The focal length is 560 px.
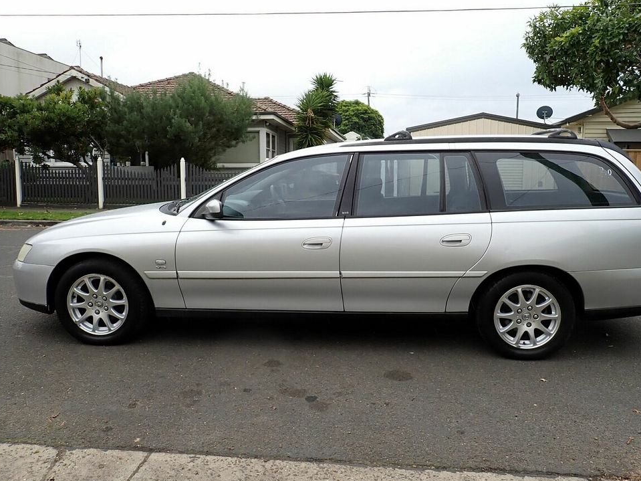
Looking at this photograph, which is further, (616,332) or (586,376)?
(616,332)

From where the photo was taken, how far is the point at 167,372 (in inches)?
163

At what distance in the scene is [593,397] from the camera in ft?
11.8

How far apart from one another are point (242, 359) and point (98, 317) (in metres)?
1.25

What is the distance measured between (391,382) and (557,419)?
3.59 ft

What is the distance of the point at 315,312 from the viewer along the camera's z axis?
437 centimetres

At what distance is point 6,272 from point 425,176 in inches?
244

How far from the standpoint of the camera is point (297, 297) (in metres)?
4.32

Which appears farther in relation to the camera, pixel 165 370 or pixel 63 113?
pixel 63 113

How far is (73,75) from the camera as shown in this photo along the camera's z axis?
22730 millimetres

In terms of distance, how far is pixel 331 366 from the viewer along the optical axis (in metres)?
4.18

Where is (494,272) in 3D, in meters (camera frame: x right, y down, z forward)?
(1.30, 0.24, 4.10)

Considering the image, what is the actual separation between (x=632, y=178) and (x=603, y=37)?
9427 mm

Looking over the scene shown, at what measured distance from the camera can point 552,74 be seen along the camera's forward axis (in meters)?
14.7

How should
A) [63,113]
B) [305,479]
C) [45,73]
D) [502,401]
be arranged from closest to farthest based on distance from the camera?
1. [305,479]
2. [502,401]
3. [63,113]
4. [45,73]

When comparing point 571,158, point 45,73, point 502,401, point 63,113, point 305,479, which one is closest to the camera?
point 305,479

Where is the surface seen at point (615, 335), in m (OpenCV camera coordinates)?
(2.62, 0.84, 4.82)

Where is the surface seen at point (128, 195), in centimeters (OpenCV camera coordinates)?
(-624, -149, 1849)

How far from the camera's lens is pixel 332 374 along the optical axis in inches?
159

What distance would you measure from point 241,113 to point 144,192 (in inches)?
175

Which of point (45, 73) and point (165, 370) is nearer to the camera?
point (165, 370)

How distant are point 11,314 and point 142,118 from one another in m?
14.4

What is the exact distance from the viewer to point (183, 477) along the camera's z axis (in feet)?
9.09
